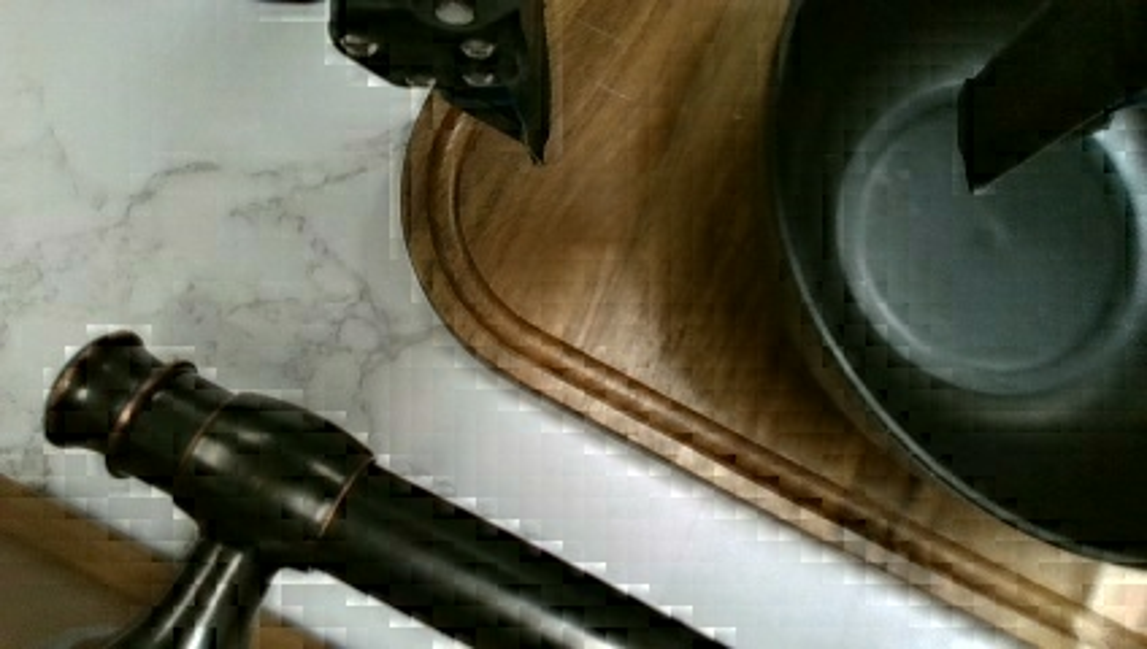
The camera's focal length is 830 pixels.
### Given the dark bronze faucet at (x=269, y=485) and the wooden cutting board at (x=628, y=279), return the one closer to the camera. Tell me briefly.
Looks like the dark bronze faucet.

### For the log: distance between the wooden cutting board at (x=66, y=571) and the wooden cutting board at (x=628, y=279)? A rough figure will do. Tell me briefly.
roughly 0.16 m

